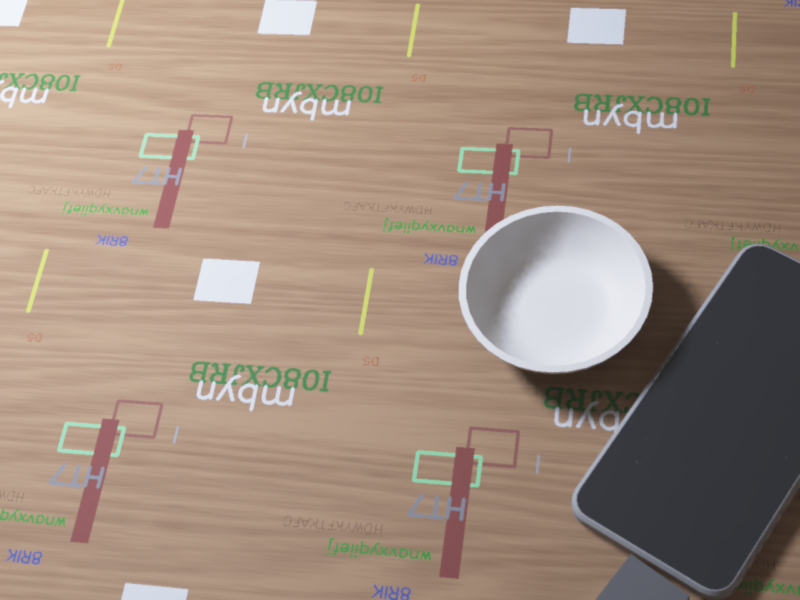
camera range to the bowl at pixel (555, 289):
636 mm
3D distance between the phone at pixel (710, 436) and the bowl at pixel (555, 289):
96 mm
measured distance the surface at (541, 281) to the surface at (510, 258):
17 mm
range to the phone at pixel (710, 436):
589 mm
the surface at (704, 391) distance from the surface at (463, 94):
196 mm
estimated depth of the surface at (624, 243):
624 mm
